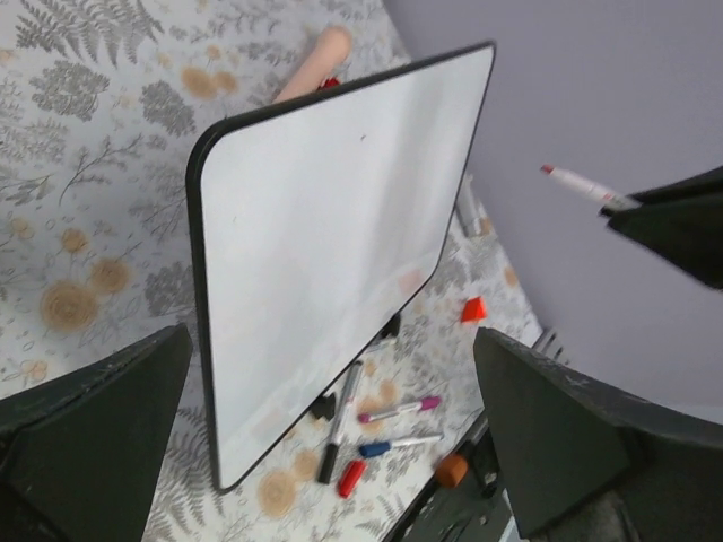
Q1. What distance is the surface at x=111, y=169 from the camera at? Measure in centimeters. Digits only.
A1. 41.7

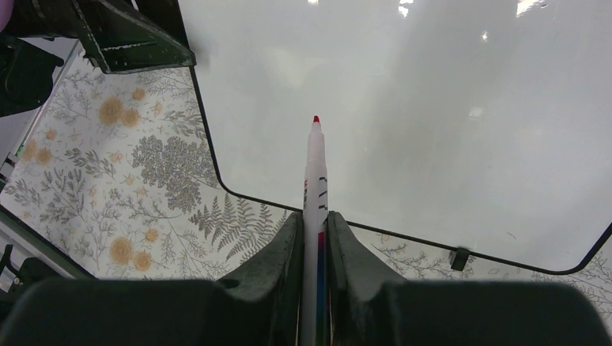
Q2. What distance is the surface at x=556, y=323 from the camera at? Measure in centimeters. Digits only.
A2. 3.0

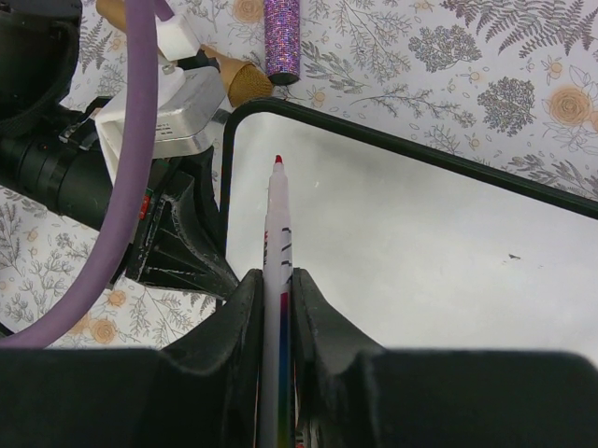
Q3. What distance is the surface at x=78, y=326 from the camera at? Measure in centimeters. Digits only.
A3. 43.6

